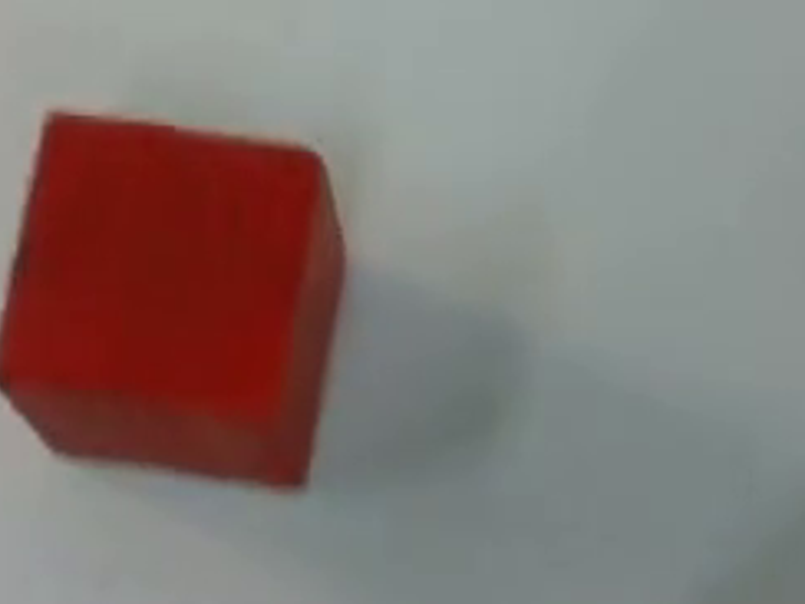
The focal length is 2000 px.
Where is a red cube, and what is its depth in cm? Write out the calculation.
Pixel: (176, 275)
Opposite edges: (145, 463), (196, 133)
Size in pixels = sqrt((196 - 145)^2 + (463 - 133)^2) = 334 px
True size: about 6.1 cm
Distance from the camera = focal length * true size / size in pixels = 2000 * 6.1 / 334 = 36.5 cm
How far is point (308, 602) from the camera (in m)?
0.37
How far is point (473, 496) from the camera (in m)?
0.37
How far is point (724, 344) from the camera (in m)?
0.38
